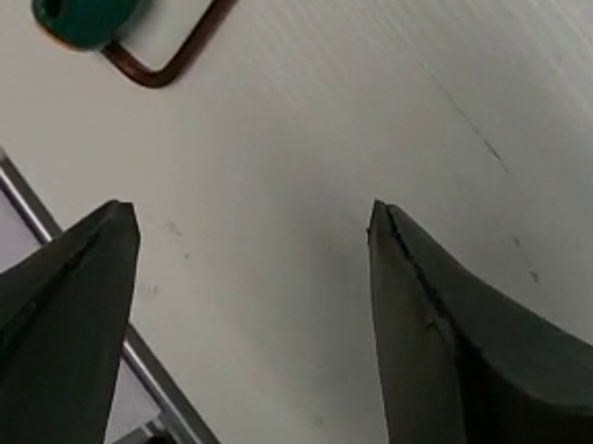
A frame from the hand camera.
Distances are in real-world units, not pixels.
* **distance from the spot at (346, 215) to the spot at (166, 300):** 8.3 centimeters.
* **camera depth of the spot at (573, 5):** 22.5 centimeters.
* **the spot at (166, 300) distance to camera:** 31.2 centimeters.
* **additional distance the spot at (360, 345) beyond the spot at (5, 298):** 18.9 centimeters.
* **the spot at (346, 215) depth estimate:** 27.3 centimeters.
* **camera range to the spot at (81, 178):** 30.9 centimeters.
